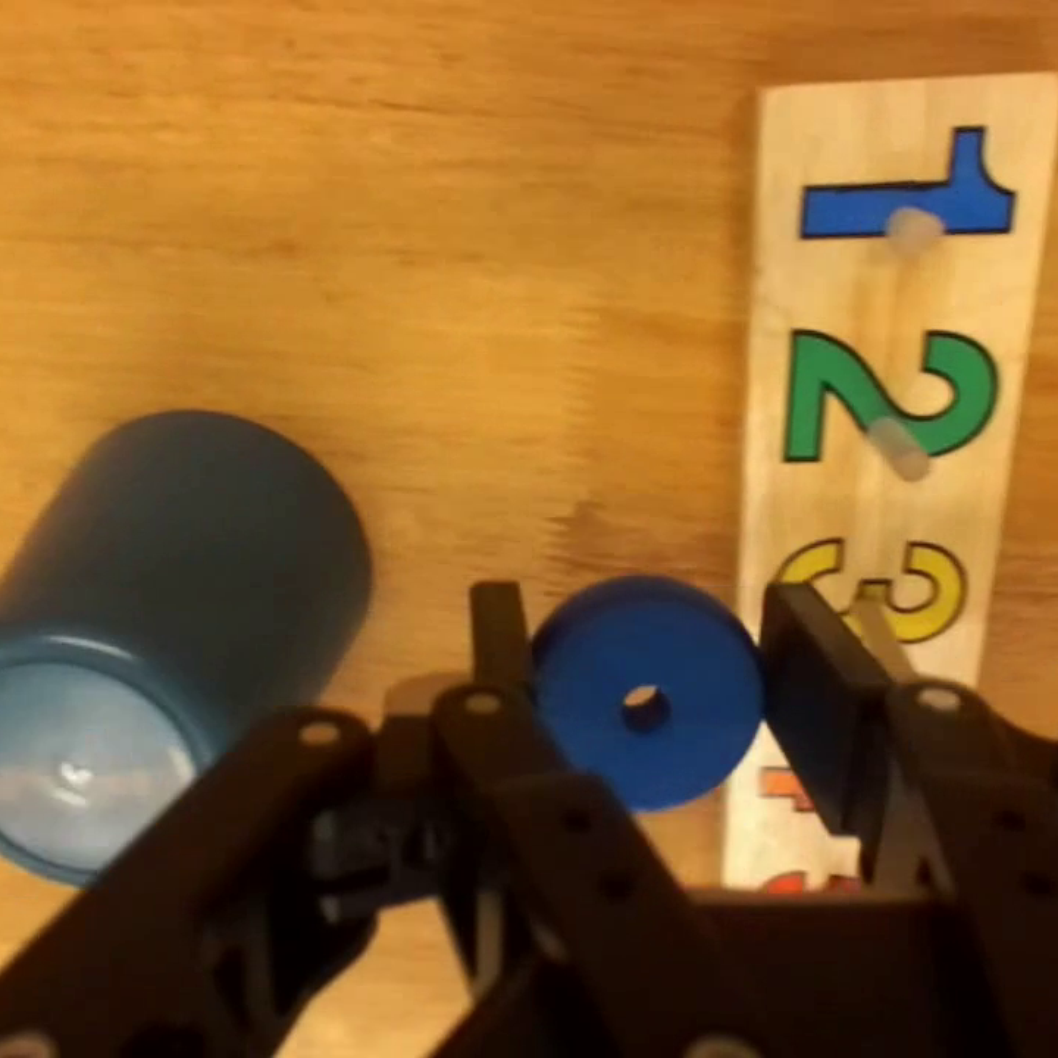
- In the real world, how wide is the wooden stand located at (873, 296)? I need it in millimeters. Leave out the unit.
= 56
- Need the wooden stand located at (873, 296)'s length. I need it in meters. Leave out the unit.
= 0.110
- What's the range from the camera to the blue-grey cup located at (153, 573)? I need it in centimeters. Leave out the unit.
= 19.2
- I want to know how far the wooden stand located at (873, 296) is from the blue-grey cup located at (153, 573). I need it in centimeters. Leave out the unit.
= 15.2
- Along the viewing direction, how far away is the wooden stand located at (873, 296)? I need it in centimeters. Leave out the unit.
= 22.0
